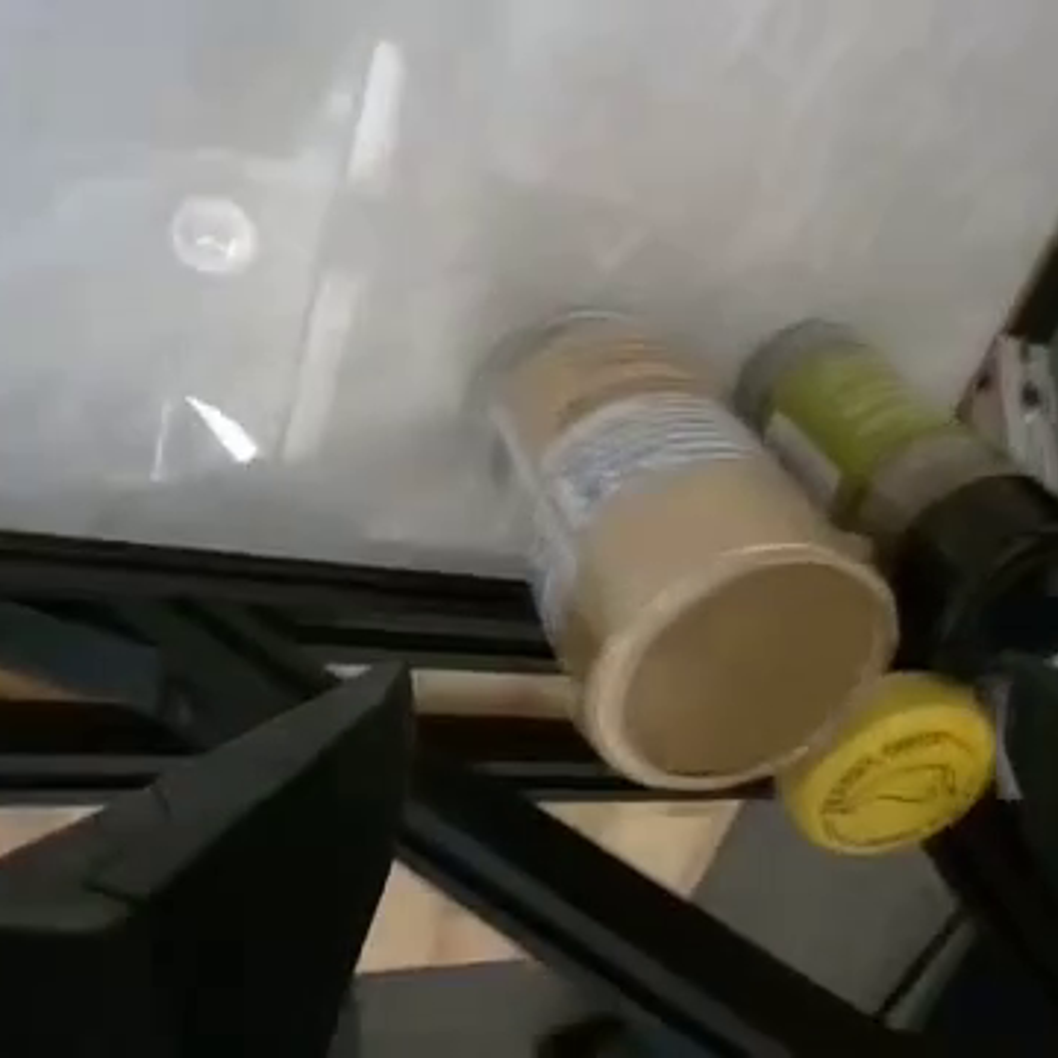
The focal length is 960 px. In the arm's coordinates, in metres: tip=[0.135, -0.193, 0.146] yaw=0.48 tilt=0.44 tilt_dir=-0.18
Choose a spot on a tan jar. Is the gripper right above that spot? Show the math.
Tan jar: at (680, 601)
Where the gripper would land: (447, 274)
Offset right in the image ≈ 0.015 m
Offset up in the image ≈ -0.023 m
Image right, in the arm's axes = (cos(yaw), sin(yaw)) = (cos(0.48), sin(0.48)) = (0.887, 0.462)
Image up, in the arm's axes = (-sin(yaw), cos(yaw)) = (-0.462, 0.887)
Move = offset right × image right + offset up × image up = 0.015 × (0.887, 0.462) + (-0.023) × (-0.462, 0.887) = (0.024, -0.013) m
Goal = tip + move = (0.135, -0.193) + (0.024, -0.013) = (0.159, -0.206) m
Length of the move = √(0.024² + (-0.013)²) = 0.027 m
Lined up (within 0.02 m)? 0.027 ≥ 0.02, so no
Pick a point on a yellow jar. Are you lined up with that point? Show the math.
Yellow jar: at (871, 747)
Where the gripper would land: (447, 274)
Offset right in the image ≈ 0.062 m
Offset up in the image ≈ -0.078 m
Image right, in the arm's axes = (cos(yaw), sin(yaw)) = (cos(0.48), sin(0.48)) = (0.887, 0.462)
Image up, in the arm's axes = (-sin(yaw), cos(yaw)) = (-0.462, 0.887)
Move = offset right × image right + offset up × image up = 0.062 × (0.887, 0.462) + (-0.078) × (-0.462, 0.887) = (0.091, -0.041) m
Goal = tip + move = (0.135, -0.193) + (0.091, -0.041) = (0.226, -0.234) m
Length of the move = √(0.091² + (-0.041)²) = 0.100 m
Lined up (within 0.02 m)? 0.100 ≥ 0.02, so no
